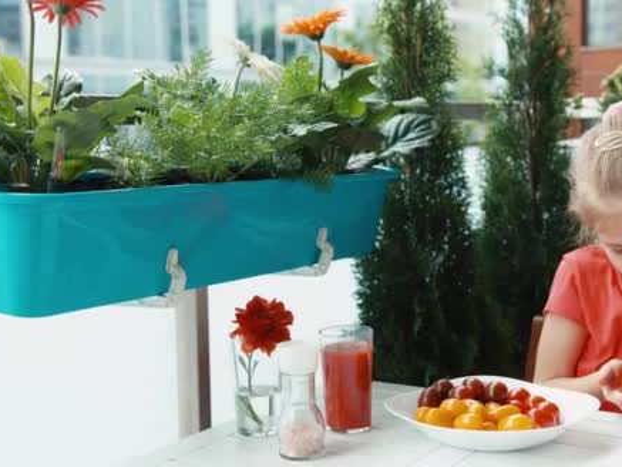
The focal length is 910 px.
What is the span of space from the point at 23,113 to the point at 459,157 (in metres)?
1.05

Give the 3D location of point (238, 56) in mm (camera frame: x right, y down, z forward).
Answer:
(-119, -290, 1490)

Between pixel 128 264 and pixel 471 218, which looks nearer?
pixel 128 264

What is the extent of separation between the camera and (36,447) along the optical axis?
1.57 m

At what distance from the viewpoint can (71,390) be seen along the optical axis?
63.6 inches

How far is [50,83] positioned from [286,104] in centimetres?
36

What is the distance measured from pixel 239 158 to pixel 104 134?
23cm

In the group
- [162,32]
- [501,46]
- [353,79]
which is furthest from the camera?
[501,46]

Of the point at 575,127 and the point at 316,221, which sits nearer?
the point at 316,221

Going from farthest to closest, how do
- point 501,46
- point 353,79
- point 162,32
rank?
point 501,46, point 162,32, point 353,79

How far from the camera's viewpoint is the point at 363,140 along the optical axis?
1.54 metres

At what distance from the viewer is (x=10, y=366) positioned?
153cm

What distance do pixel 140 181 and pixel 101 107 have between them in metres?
0.15

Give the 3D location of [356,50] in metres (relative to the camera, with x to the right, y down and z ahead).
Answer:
(0.08, -0.32, 1.60)

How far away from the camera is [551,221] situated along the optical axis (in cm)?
222

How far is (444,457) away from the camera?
1231mm

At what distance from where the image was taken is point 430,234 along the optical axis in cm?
195

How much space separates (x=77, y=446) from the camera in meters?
1.63

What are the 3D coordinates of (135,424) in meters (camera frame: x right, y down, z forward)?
(-0.33, 0.37, 1.74)

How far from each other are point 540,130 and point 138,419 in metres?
1.19

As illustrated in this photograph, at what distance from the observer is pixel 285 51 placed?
2.23 m

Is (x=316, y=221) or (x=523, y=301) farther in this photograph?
(x=523, y=301)

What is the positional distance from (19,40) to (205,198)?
0.64 meters
